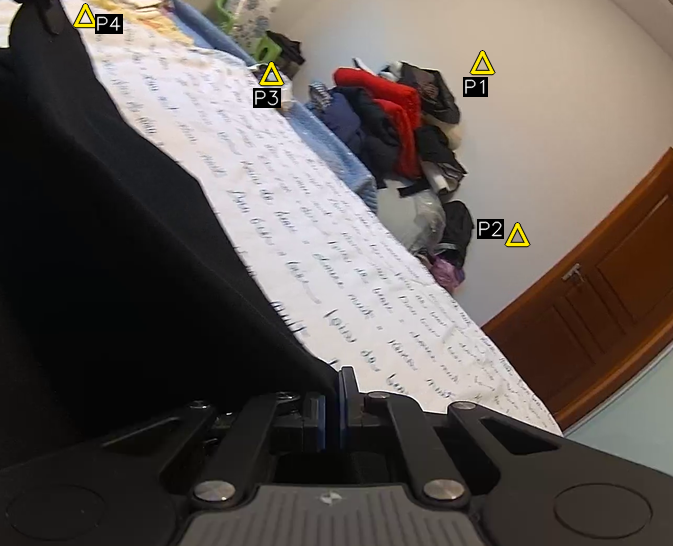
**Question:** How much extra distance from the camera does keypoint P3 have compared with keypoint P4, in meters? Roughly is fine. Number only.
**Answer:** 0.7

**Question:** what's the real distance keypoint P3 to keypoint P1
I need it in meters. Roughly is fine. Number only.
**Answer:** 1.8

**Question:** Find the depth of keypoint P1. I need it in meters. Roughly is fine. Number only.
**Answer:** 2.2

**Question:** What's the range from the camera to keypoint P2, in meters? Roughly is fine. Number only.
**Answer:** 2.3

